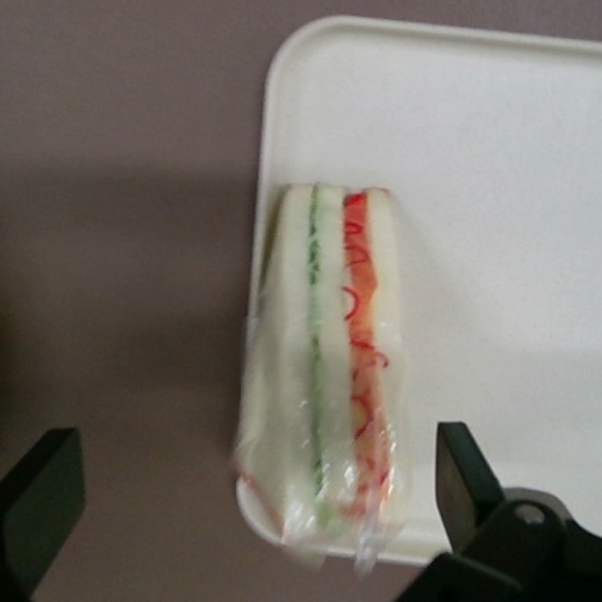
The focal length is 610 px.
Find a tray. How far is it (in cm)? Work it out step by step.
Location: (585, 258)
Endpoints: (535, 487), (580, 42)
Apparent size = sqrt((580 - 535)^2 + (487 - 42)^2) = 447 px
Real size: about 22.7 cm
Distance = focal length * real size / apparent size = 610 * 22.7 / 447 = 31.0 cm
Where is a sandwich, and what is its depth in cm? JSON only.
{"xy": [327, 368], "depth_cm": 23.6}
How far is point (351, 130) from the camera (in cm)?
29.1
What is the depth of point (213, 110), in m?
0.29
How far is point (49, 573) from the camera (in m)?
0.34
